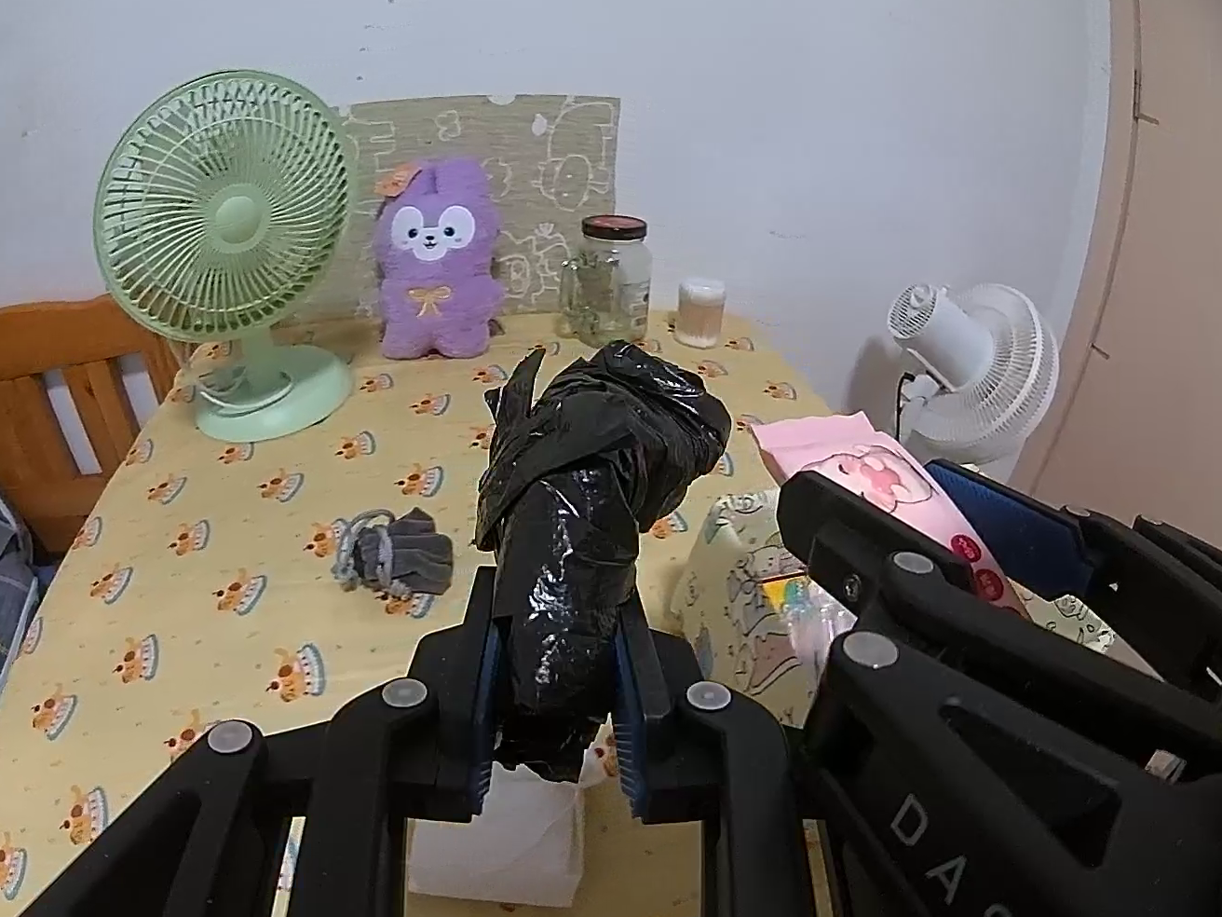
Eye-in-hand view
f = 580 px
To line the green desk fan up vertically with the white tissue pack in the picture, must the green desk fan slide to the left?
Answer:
no
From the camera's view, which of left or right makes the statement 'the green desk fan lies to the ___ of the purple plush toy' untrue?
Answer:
right
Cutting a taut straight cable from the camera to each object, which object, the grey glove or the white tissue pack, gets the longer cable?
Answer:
the grey glove
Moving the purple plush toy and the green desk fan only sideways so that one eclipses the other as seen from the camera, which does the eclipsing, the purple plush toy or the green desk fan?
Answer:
the green desk fan
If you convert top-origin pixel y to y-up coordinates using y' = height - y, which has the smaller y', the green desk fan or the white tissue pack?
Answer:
the white tissue pack
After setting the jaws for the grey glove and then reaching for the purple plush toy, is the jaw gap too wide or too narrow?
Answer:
too narrow
